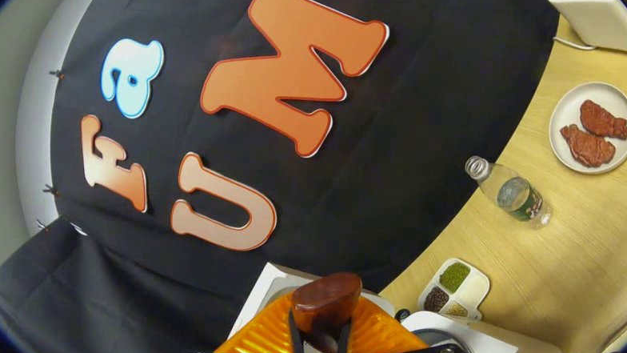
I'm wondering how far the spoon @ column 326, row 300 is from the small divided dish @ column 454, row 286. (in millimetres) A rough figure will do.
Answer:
478
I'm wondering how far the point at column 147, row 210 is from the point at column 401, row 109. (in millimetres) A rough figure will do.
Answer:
768
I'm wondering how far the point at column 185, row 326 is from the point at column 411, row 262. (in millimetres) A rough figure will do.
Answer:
821
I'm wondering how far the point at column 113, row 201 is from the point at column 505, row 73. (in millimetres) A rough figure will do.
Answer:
1214
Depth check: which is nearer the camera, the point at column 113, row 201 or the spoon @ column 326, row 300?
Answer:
spoon @ column 326, row 300
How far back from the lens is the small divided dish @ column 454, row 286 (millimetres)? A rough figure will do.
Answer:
421
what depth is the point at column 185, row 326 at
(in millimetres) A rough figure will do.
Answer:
690
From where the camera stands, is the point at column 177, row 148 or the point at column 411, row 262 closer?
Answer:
point at column 177, row 148
